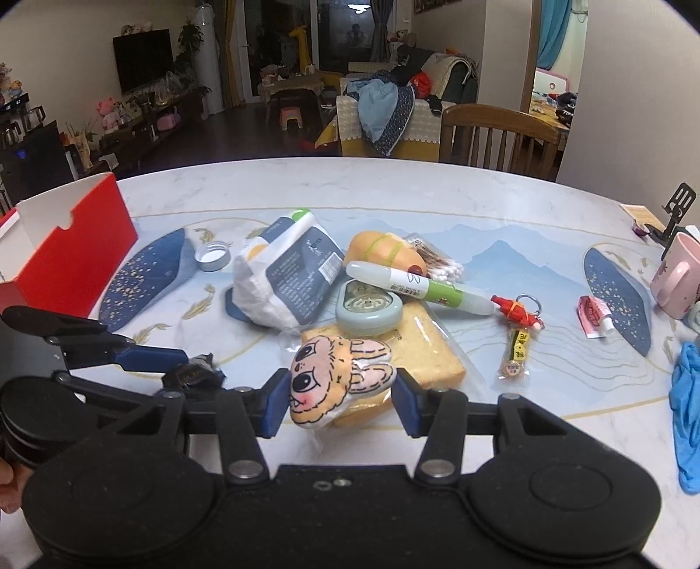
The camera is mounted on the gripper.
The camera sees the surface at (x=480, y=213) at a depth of 0.4 m.
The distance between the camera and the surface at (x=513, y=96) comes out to 1.5 m.
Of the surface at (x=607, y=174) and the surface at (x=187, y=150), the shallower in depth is the surface at (x=607, y=174).
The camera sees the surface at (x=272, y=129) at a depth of 3.0 m.
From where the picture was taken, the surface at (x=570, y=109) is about 2.3 m away.
